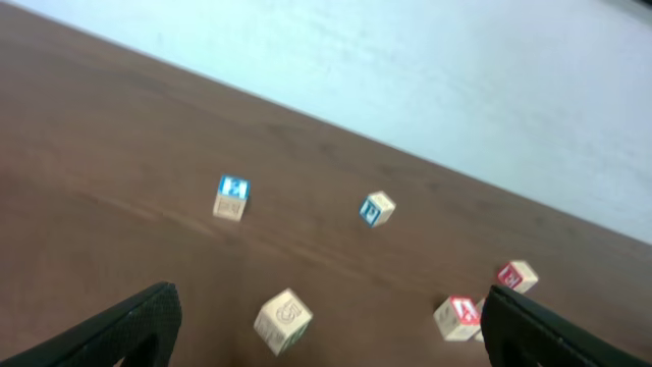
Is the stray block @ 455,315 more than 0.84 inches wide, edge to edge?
Yes
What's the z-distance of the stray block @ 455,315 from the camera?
32.1 centimetres
